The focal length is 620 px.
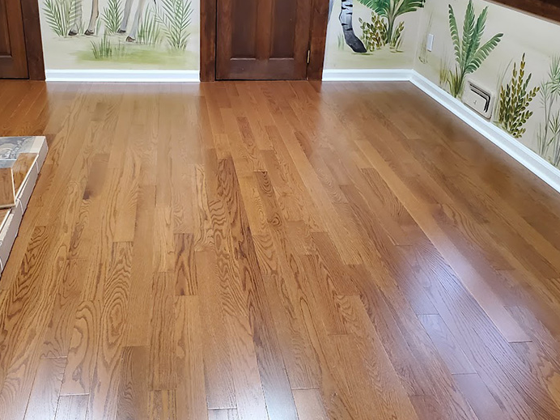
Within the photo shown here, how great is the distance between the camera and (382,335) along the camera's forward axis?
204 centimetres

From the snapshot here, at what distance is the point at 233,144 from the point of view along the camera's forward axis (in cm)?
348

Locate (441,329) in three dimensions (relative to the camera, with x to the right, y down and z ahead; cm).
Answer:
(53, 39, 209)

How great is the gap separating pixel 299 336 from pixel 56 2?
3.35 m

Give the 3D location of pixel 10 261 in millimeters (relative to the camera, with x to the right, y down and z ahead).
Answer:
(-1015, 196, 2271)

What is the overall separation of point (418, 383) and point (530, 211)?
137 centimetres

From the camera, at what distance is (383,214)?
2.80m

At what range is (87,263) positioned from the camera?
7.54 feet

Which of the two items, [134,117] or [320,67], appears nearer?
[134,117]

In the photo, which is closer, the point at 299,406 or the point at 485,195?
the point at 299,406

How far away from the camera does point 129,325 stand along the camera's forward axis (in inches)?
78.4

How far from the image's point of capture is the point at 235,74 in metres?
4.66

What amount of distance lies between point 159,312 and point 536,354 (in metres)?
1.21

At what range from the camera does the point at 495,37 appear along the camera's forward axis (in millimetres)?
3661

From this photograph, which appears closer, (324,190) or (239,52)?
(324,190)

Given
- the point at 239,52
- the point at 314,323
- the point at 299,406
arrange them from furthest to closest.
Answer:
the point at 239,52 → the point at 314,323 → the point at 299,406

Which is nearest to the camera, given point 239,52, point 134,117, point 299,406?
point 299,406

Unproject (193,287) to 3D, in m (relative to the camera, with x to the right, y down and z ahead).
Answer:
(-0.31, 0.28, 2.20)

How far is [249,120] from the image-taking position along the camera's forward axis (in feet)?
12.7

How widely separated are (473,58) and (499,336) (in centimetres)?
233

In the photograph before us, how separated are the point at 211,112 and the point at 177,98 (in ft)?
1.25

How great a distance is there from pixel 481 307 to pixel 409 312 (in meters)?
0.26

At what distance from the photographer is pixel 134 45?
4.48 metres
